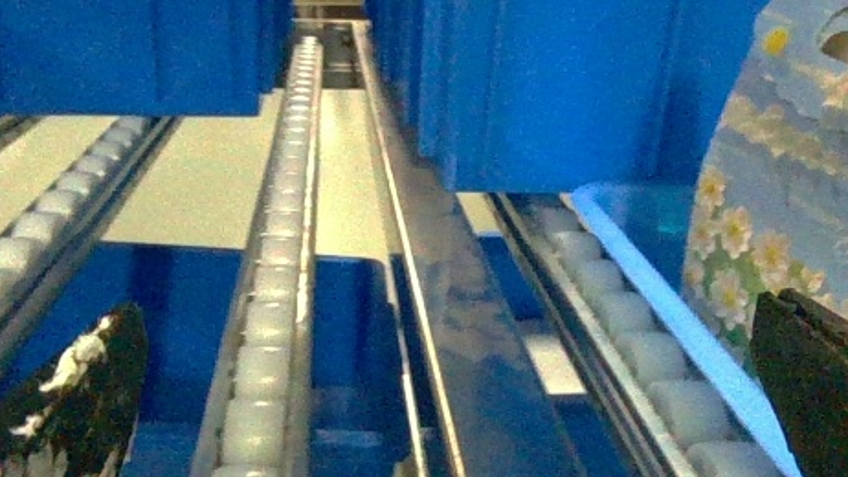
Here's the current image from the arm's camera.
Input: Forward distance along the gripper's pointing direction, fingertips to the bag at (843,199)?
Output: 146 millimetres
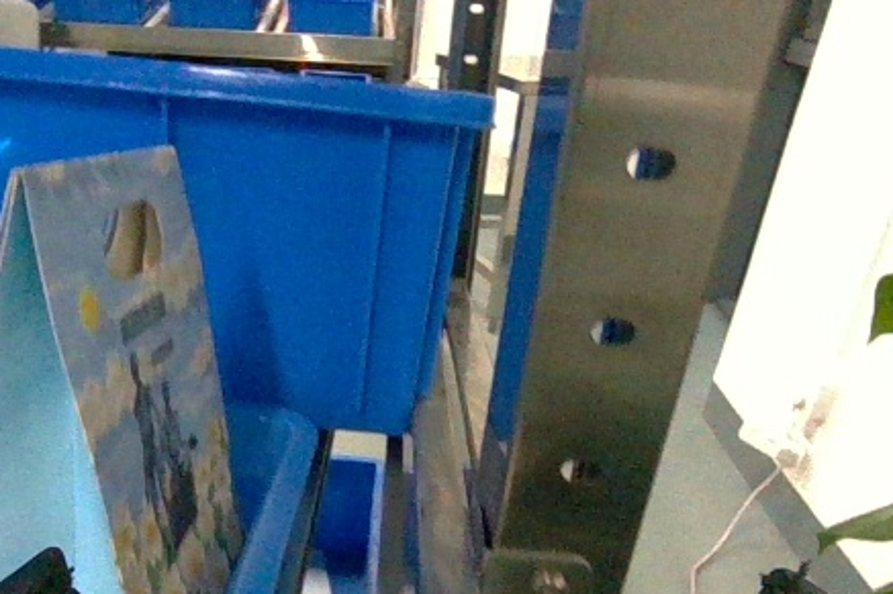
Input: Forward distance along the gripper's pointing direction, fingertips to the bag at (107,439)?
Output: 98 millimetres
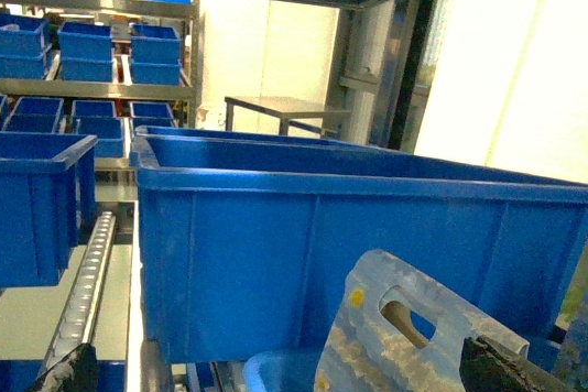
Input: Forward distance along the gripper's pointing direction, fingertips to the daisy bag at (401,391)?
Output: 89 millimetres
